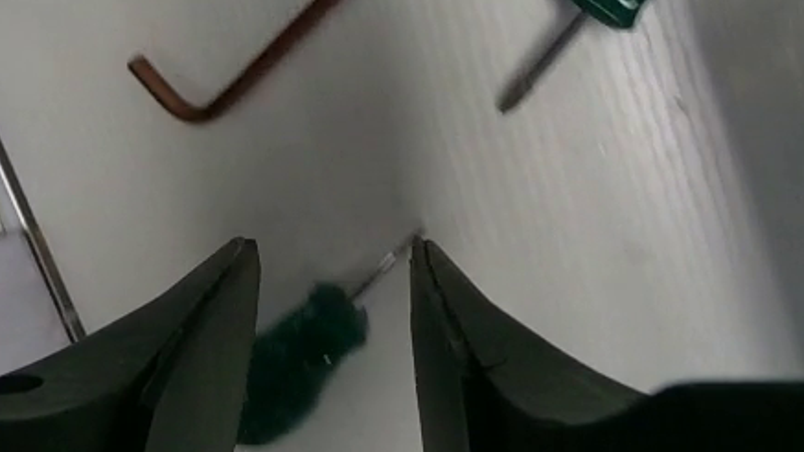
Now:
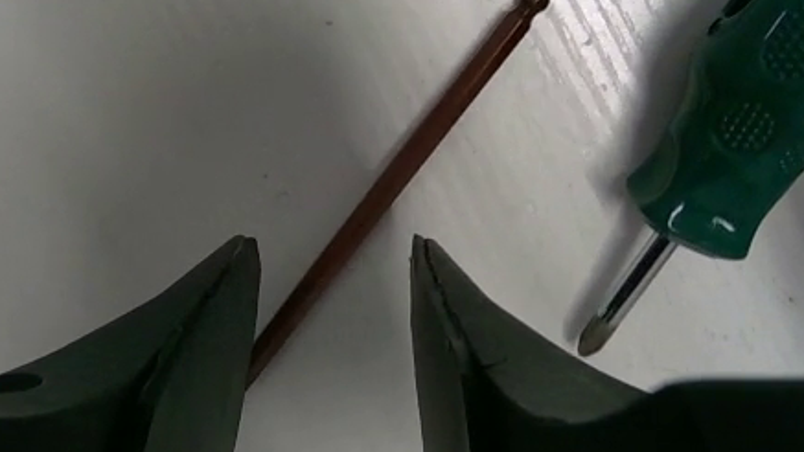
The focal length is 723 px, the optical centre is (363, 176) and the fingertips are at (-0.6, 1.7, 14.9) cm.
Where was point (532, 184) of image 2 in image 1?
out of view
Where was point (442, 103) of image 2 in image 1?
out of view
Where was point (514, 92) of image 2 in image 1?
out of view
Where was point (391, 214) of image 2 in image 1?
out of view
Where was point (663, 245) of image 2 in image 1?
[578, 22]
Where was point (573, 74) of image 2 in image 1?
out of view
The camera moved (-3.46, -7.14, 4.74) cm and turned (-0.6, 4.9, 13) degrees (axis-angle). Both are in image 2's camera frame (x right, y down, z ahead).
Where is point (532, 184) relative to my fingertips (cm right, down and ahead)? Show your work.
In image 1: out of view, so can't triangulate
Depth by eye ≈ 16.8 cm
Right of the camera = (x − centre x) × depth / focal length = (532 − 363) × 16.8 / 723 = 3.9 cm
Down from the camera = (y − centre y) × depth / focal length = (184 − 176) × 16.8 / 723 = 0.2 cm
Offset = (right, down, depth) − fingertips = (3.9, 0.2, 16.8) − (-0.6, 1.7, 14.9) = (4.5, -1.5, 1.9) cm
Between the fingers? no
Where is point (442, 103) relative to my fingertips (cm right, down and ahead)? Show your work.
In image 1: out of view, so can't triangulate
Depth by eye ≈ 16.3 cm
Right of the camera = (x − centre x) × depth / focal length = (442 − 363) × 16.3 / 723 = 1.8 cm
Down from the camera = (y − centre y) × depth / focal length = (103 − 176) × 16.3 / 723 = -1.6 cm
Offset = (right, down, depth) − fingertips = (1.8, -1.6, 16.3) − (-0.6, 1.7, 14.9) = (2.4, -3.3, 1.4) cm
Between the fingers? no
